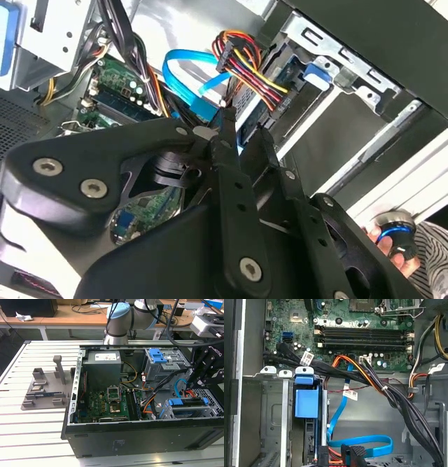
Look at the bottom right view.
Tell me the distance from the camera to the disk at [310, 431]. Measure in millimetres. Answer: 203 mm.
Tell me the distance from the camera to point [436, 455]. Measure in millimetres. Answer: 233 mm.
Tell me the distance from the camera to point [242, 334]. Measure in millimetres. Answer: 183 mm.
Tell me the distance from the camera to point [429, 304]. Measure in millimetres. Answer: 316 mm.
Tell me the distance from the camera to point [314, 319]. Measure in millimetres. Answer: 337 mm.
